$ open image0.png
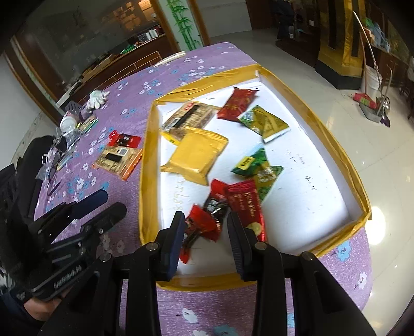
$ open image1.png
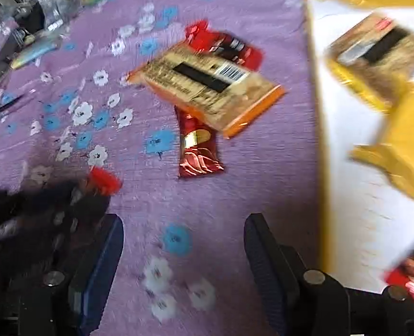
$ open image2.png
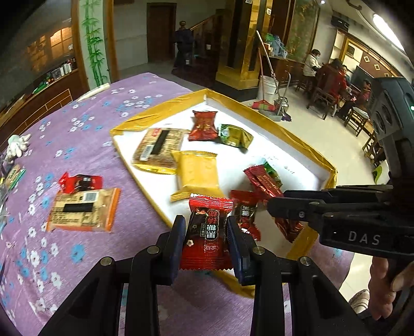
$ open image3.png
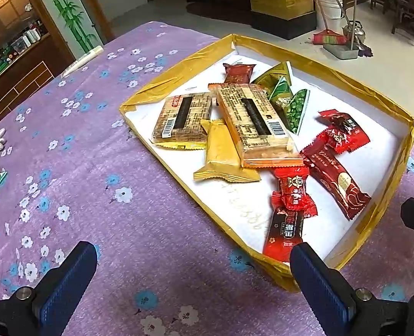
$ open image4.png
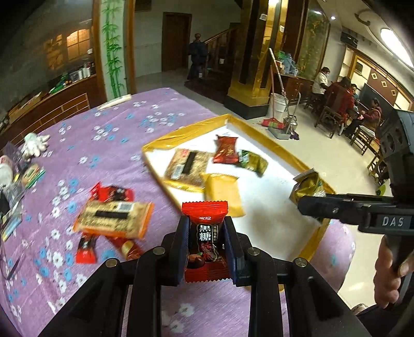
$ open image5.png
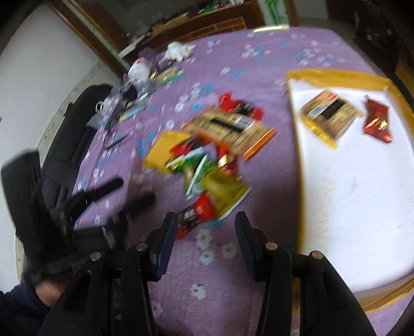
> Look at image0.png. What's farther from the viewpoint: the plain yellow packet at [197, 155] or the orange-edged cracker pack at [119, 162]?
orange-edged cracker pack
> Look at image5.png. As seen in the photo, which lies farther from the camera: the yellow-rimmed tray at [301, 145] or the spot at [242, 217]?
yellow-rimmed tray at [301, 145]
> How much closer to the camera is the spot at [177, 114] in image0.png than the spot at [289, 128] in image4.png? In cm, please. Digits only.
149.7
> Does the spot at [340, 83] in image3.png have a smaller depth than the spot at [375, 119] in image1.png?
No.
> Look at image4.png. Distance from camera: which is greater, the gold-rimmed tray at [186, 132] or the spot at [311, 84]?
spot at [311, 84]
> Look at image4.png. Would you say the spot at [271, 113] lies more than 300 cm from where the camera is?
No.
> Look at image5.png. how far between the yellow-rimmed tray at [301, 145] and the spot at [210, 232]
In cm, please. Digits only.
16.3
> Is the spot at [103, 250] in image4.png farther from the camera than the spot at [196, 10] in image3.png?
No.
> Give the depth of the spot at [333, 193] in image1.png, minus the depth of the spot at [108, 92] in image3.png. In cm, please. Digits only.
-23.4
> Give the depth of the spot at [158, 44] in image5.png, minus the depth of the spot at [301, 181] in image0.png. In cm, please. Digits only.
76.3
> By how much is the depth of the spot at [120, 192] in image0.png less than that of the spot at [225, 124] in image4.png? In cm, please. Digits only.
14.4
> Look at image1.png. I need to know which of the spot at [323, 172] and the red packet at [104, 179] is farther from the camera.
red packet at [104, 179]
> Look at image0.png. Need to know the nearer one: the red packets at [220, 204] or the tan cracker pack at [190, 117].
red packets
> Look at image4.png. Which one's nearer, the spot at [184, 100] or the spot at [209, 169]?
spot at [209, 169]
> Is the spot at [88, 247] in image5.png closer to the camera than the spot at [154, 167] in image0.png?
Yes.
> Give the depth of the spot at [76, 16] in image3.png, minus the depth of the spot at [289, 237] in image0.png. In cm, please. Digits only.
83.2
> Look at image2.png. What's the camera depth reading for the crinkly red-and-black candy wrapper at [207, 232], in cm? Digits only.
10.9
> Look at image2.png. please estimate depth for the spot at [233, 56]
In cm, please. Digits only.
157.7
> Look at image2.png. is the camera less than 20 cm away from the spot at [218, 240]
Yes.
